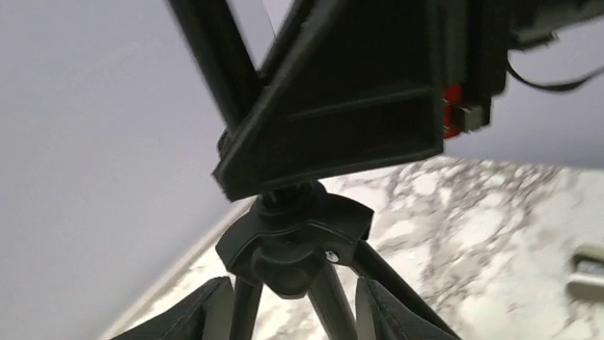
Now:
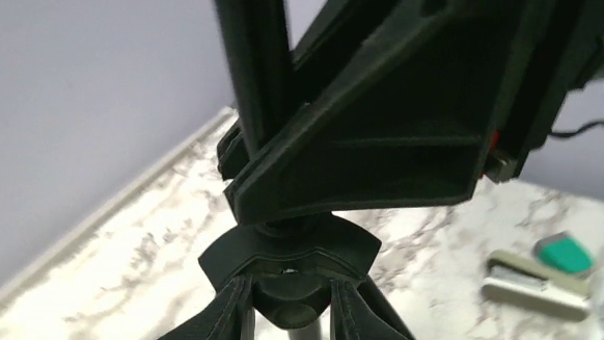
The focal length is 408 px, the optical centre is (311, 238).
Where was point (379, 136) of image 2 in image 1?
[334, 101]
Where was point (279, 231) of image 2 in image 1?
[276, 205]
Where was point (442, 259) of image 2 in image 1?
[521, 261]
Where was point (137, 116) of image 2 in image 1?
hidden
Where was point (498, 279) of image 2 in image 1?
[586, 274]
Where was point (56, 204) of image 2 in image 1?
[157, 245]
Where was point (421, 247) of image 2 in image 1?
[496, 252]
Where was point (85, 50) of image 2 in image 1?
[173, 113]
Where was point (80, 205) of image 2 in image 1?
[177, 245]
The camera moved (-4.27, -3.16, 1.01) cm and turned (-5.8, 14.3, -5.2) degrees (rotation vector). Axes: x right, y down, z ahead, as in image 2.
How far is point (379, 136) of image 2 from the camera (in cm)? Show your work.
In image 1: (334, 101)
Lens distortion: small
Corrected for the turn = (334, 101) rotated by (5.8, -14.3, 5.2) degrees = (245, 49)
Parallax in x = 245 - 379 = -134 px
Pixels from centre = 245 - 311 = -66 px
Depth = (focal length × move right - pixels from centre × move ahead) / parallax = (408 × (-4.27) - (-66) × 1.01) / (-134) = (-1742.16 - (-66.66)) / (-134) = -1675.5 / (-134) = 12.5 cm
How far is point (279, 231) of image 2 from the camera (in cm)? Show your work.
In image 1: (276, 205)
Lens distortion: small
Corrected for the turn = (276, 205) rotated by (5.8, -14.3, 5.2) degrees = (173, 152)
Parallax in x = 173 - 279 = -106 px
Pixels from centre = 173 - 311 = -138 px
Depth = (focal length × move right - pixels from centre × move ahead) / parallax = (408 × (-4.27) - (-138) × 1.01) / (-106) = (-1742.16 - (-139.38)) / (-106) = -1602.78 / (-106) = 15.1 cm
